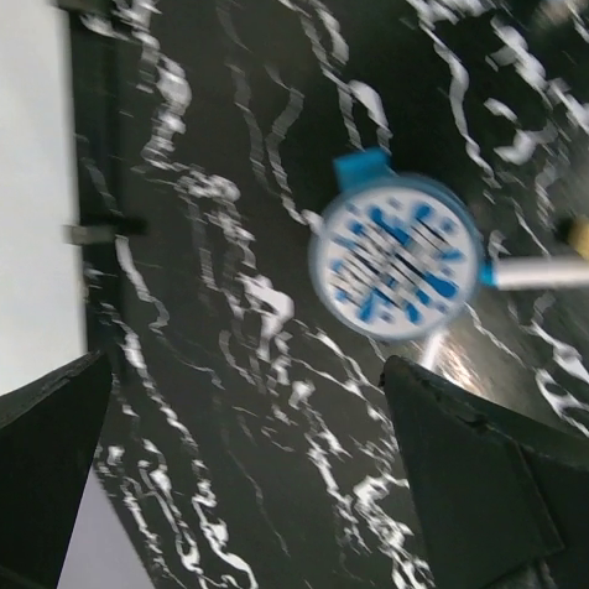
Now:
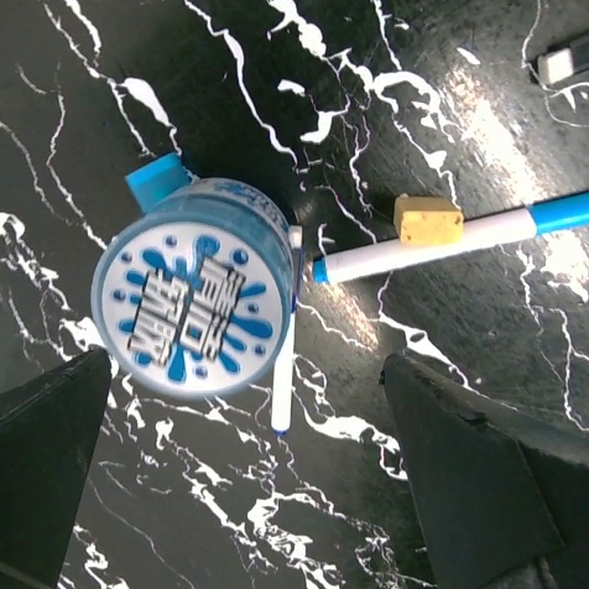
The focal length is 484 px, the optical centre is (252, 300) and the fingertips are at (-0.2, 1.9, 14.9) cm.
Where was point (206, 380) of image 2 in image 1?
[389, 324]
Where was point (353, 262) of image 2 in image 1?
[522, 270]
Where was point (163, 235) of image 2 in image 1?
[388, 196]
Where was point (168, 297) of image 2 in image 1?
[377, 248]
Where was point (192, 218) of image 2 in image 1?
[415, 187]
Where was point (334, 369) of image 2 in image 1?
[474, 368]
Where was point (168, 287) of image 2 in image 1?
[379, 240]
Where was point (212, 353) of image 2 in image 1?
[401, 302]
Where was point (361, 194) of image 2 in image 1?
[546, 213]
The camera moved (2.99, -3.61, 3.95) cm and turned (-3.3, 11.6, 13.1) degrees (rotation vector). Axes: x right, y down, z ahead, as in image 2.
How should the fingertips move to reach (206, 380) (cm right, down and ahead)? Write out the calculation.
Same point in image 1: (389, 324)
Lens distortion: small
Corrected for the turn = (389, 324) rotated by (3.3, -11.6, -13.1) degrees = (287, 276)
Parallax in y = 276 − 380 = -104 px
Pixels from centre = 276 − 300 = -24 px
Depth = (focal length × move down − pixels from centre × move ahead) / parallax = (484 × (-3.61) − (-24) × 3.95) / (-104) = (-1747.24 − (-94.8)) / (-104) = -1652.44 / (-104) = 15.9 cm
Right of the camera = (x − centre x) × depth / focal length = (206 − 252) × 15.9 / 484 = -1.5 cm
Down from the camera = (y − centre y) × depth / focal length = (380 − 300) × 15.9 / 484 = 2.6 cm
From the fingertips = (right, down, depth) − fingertips = (-1.5, 2.6, 15.9) − (-0.2, 1.9, 14.9) = (-1.3, 0.7, 1.0) cm
Between the fingers? maybe
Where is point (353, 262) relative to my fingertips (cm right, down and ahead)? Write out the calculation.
Same point in image 1: (522, 270)
Lens distortion: small
Corrected for the turn = (522, 270) rotated by (3.3, -11.6, -13.1) degrees = (392, 200)
Parallax in y = 200 − 262 = -62 px
Pixels from centre = 200 − 300 = -100 px
Depth = (focal length × move down − pixels from centre × move ahead) / parallax = (484 × (-3.61) − (-100) × 3.95) / (-62) = (-1747.24 − (-395)) / (-62) = -1352.24 / (-62) = 21.8 cm
Right of the camera = (x − centre x) × depth / focal length = (353 − 252) × 21.8 / 484 = 4.5 cm
Down from the camera = (y − centre y) × depth / focal length = (262 − 300) × 21.8 / 484 = -1.7 cm
From the fingertips = (right, down, depth) − fingertips = (4.5, -1.7, 21.8) − (-0.2, 1.9, 14.9) = (4.7, -3.6, 6.9) cm
Between the fingers? no
